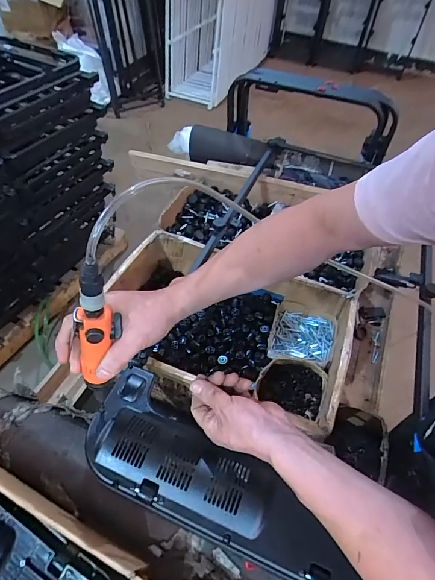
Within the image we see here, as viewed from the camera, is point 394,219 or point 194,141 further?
point 194,141

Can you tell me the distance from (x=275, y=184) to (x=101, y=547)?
946 mm

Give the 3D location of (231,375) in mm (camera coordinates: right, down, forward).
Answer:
(20, 123, 508)

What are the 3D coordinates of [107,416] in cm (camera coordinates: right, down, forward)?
(-16.7, 19.1, 53.7)

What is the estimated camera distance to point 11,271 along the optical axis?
1.525 metres

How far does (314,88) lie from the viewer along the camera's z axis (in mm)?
1004

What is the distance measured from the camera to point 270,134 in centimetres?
236.2

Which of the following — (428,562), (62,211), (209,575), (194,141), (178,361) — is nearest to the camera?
(428,562)

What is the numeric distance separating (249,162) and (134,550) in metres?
1.072

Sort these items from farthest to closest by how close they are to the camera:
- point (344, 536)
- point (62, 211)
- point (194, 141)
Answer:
point (62, 211), point (194, 141), point (344, 536)

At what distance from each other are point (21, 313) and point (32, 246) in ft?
0.999

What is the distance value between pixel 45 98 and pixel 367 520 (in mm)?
1611

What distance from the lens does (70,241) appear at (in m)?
1.868

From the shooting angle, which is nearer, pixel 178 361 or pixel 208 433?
pixel 208 433

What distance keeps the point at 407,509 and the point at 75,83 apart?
159.7 centimetres

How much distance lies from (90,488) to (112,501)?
3.9cm

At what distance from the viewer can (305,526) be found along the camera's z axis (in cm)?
45.8

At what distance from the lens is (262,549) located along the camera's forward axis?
17.35 inches

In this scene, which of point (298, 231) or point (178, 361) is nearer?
point (298, 231)

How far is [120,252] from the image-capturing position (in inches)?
78.99

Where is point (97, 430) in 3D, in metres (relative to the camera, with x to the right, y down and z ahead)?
(-0.177, 0.207, 0.524)

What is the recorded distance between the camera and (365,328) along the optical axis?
3.290 feet

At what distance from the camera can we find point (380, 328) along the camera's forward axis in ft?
3.292
